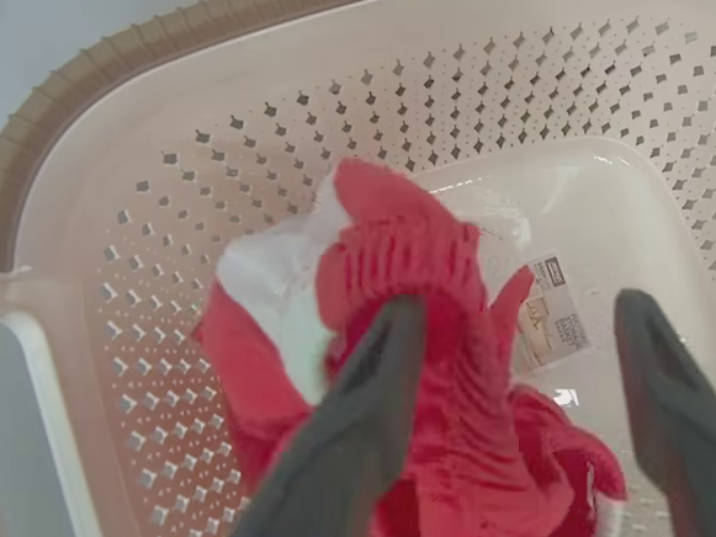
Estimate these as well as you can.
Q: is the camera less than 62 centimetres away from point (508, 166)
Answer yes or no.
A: yes
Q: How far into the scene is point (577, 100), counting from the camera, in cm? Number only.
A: 26.6
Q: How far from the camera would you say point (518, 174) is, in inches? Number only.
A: 12.2
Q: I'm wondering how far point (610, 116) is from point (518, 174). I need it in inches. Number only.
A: 2.4
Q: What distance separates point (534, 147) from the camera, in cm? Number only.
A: 30.0
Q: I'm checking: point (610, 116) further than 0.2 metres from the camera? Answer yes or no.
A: yes
